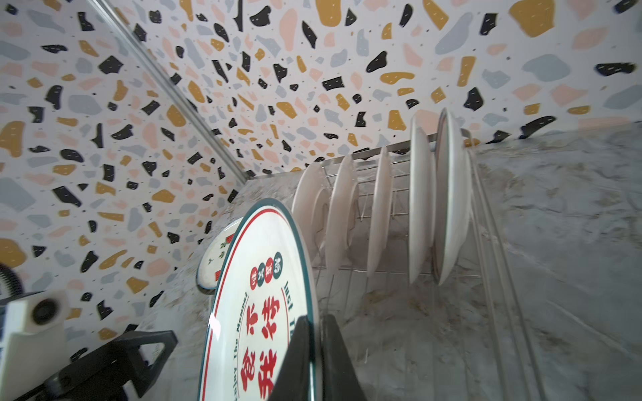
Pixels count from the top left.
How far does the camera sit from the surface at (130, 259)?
Roughly 65.3 cm.
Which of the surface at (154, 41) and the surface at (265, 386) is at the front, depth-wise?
The surface at (265, 386).
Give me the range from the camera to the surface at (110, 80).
Roughly 63.1 cm.
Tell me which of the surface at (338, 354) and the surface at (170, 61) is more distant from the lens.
The surface at (170, 61).
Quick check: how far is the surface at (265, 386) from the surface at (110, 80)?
Roughly 84.7 cm.
